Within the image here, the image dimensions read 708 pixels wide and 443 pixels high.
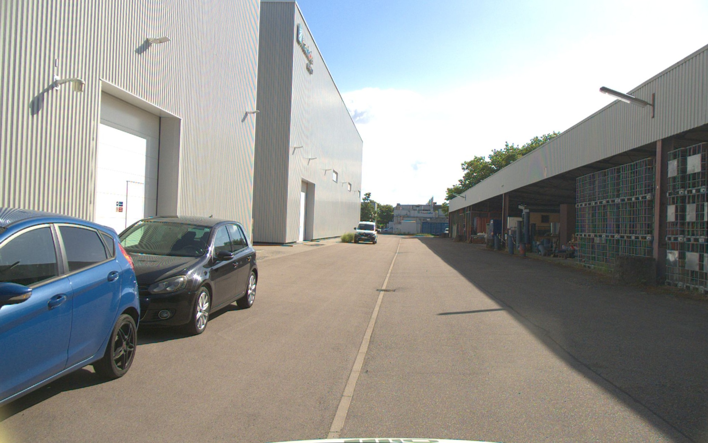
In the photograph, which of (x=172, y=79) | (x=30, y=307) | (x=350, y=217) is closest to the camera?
(x=30, y=307)

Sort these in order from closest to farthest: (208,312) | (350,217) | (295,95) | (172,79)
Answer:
(208,312)
(172,79)
(295,95)
(350,217)

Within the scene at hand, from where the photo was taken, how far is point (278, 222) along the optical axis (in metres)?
36.8

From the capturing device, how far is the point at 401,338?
336 inches

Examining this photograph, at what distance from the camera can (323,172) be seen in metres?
51.7

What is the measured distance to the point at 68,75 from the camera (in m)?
12.6

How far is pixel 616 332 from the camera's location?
865cm

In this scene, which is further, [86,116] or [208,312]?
[86,116]

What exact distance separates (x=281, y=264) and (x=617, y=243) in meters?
11.8

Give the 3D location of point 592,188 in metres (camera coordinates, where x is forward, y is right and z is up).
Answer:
(24.62, 9.60, 1.17)

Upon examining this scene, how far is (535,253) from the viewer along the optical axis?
1245 inches

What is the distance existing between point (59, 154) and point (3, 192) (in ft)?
6.32

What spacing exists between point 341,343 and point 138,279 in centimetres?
311

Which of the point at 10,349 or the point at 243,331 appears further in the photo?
the point at 243,331

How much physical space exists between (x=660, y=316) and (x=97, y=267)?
9.06 meters

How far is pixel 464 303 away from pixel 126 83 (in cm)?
995

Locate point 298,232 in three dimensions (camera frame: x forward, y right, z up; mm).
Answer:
(40484, -4181, -933)

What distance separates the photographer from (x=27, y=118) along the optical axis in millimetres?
11252

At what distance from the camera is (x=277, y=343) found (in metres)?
7.84

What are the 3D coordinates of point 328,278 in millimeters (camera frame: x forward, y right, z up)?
(17069, -896, -1668)

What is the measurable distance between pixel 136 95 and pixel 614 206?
15480 millimetres

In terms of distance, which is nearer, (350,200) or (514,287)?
(514,287)

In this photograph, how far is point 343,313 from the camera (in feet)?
35.7
